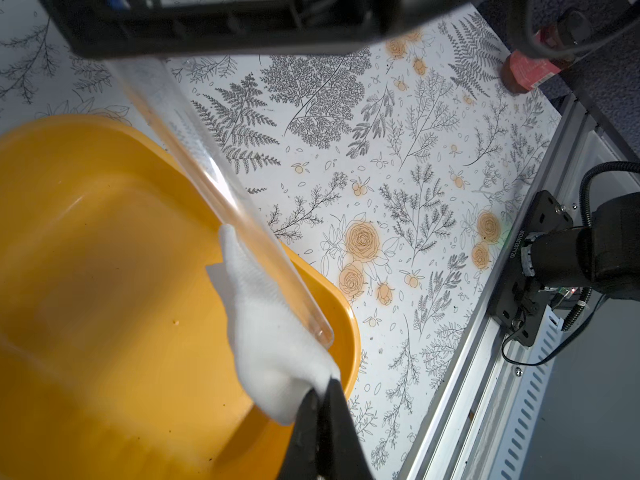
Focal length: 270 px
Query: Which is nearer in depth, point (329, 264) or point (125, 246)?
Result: Point (125, 246).
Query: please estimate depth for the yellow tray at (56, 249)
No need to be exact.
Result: 19 cm.
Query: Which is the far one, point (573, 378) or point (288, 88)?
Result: Point (573, 378).
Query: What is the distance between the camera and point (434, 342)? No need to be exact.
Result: 29 cm.
